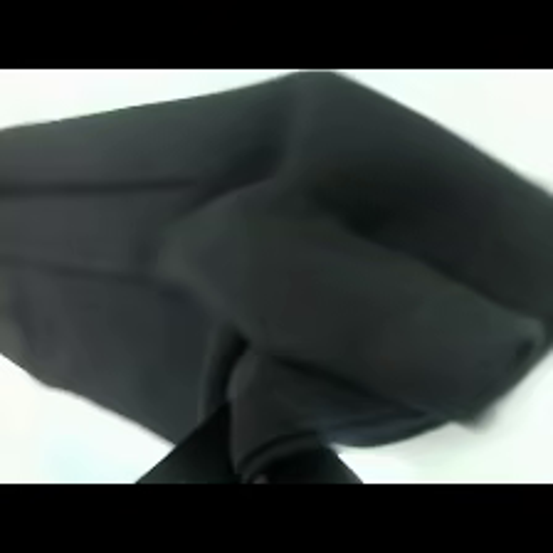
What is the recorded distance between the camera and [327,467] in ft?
0.452
